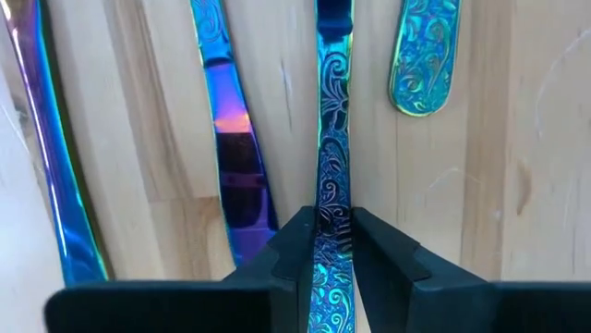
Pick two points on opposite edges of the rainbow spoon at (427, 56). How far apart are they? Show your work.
True span: about 1.9 cm
Edge pixels: (394, 52), (454, 60)
Apparent span = sqrt((454 - 394)^2 + (60 - 52)^2) = 61 px
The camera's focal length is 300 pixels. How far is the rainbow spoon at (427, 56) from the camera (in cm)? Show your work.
Distance from the camera = focal length * true span / apparent span = 300 * 1.9 / 61 = 9.3 cm
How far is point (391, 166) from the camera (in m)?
0.100
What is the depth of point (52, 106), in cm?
10.5
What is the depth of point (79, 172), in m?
0.109
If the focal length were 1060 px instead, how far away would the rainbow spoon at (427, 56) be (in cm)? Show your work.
Distance from the camera = focal length * true span / apparent span = 1060 * 1.9 / 61 = 33.0 cm
